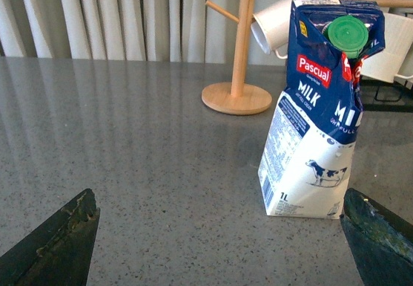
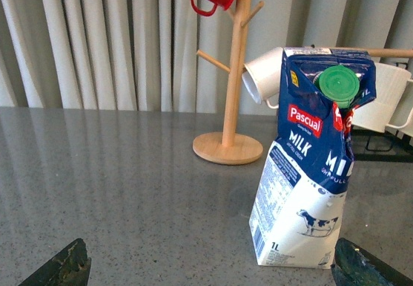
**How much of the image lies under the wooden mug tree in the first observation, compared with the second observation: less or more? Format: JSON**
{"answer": "more"}

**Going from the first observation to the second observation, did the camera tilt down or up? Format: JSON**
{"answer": "up"}

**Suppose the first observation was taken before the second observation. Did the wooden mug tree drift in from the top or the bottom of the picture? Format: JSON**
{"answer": "the top"}

